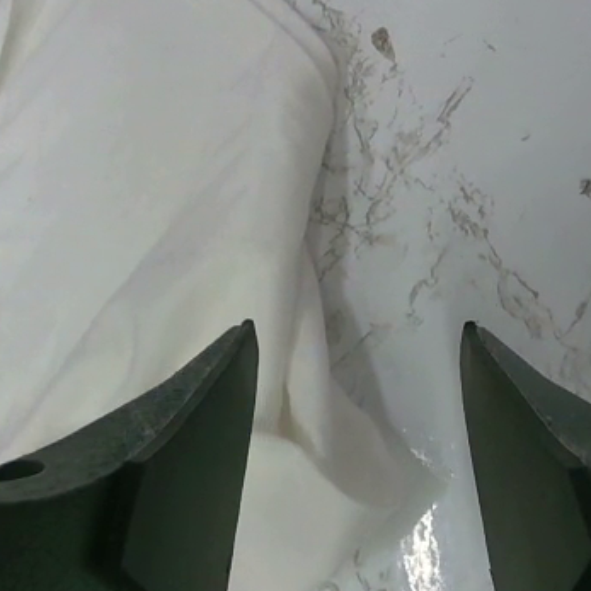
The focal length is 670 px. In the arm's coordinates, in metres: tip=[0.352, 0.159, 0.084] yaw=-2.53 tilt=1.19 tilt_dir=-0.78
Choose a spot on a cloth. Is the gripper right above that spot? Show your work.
Cloth: pixel (87, 201)
Where the gripper would land: (449, 373)
Gap right in the picture ≈ -0.158 m
Gap up in the picture ≈ 0.081 m
Picture right, in the arm's axes = (cos(yaw), sin(yaw)) = (cos(-2.53), sin(-2.53)) = (-0.819, -0.574)
Picture up, in the arm's axes = (-sin(yaw), cos(yaw)) = (0.574, -0.819)
Move = gap right × picture right + gap up × picture up = -0.158 × (-0.819, -0.574) + 0.081 × (0.574, -0.819) = (0.176, 0.024) m
Goal = tip + move = (0.352, 0.159) + (0.176, 0.024) = (0.528, 0.183) m
Distance to move = √(0.176² + 0.024²) = 0.178 m
Lined up (within 0.02 m)? 0.178 ≥ 0.02, so no
